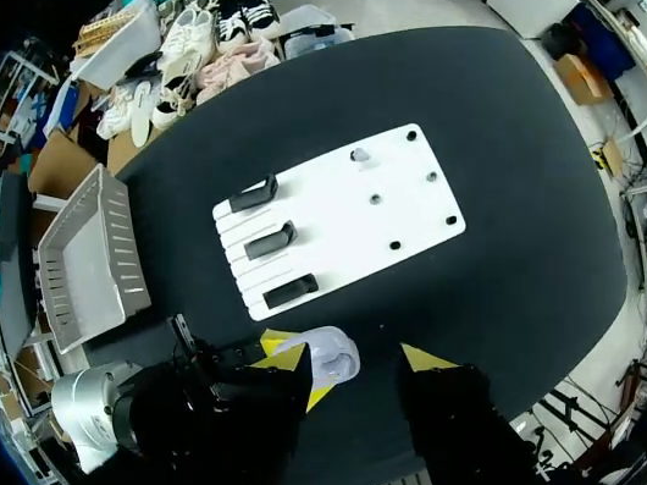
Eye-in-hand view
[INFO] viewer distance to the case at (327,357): 14.3 centimeters.
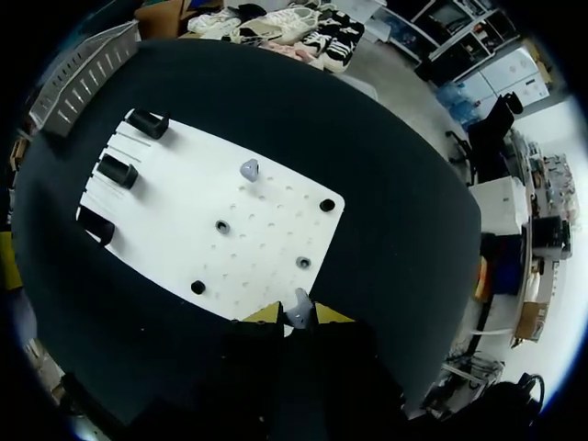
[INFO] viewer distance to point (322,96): 21.4 centimeters.
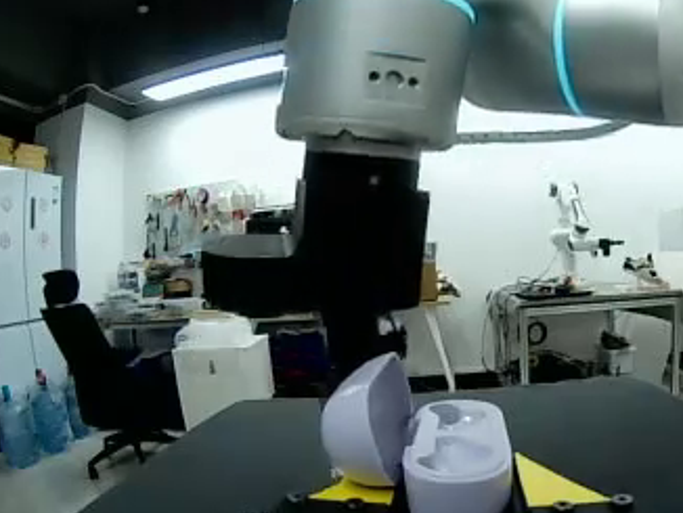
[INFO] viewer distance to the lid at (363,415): 9.4 centimeters.
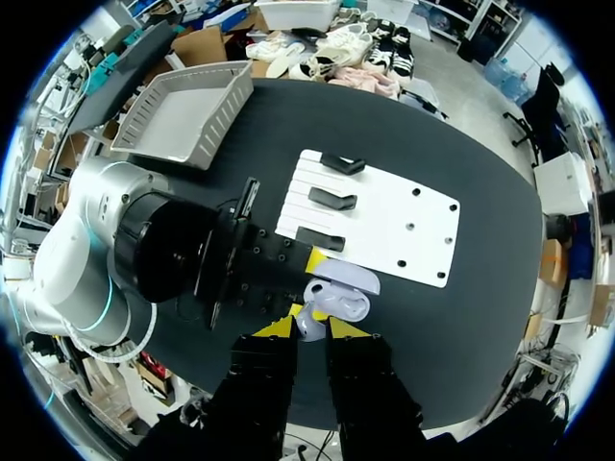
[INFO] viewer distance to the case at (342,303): 14.0 centimeters.
